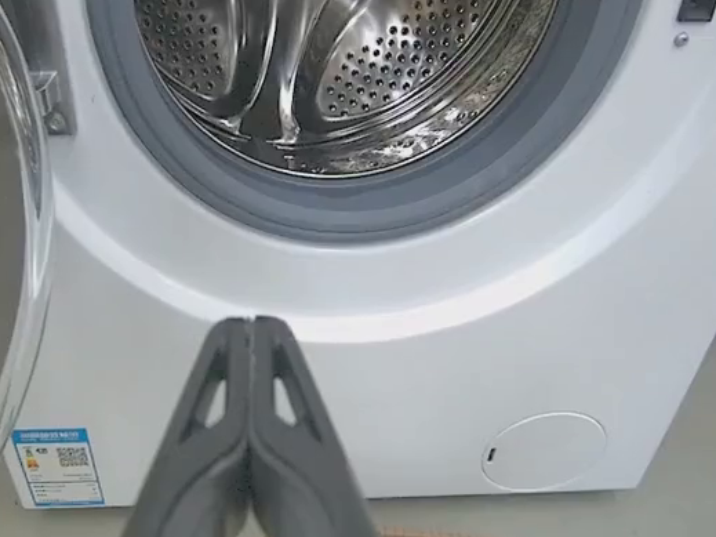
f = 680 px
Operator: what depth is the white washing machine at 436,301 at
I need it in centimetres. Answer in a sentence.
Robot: That's 54.6 centimeters.
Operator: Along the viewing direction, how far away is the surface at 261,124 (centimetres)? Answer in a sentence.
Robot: It's roughly 84.1 centimeters from the lens.
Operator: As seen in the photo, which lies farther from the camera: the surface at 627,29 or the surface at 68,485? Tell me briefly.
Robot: The surface at 68,485.
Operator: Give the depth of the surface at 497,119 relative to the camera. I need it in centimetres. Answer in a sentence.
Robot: I'd estimate 51.1 centimeters.
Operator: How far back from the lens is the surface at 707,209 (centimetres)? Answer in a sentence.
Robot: I'd estimate 51.4 centimeters.
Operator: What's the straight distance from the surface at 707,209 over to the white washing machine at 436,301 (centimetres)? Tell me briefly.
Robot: Around 20.0 centimeters.
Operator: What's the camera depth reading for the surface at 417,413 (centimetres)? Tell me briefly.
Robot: Close to 59.4 centimeters.
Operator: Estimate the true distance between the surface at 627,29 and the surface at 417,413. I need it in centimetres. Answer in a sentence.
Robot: I'd say 33.2 centimeters.
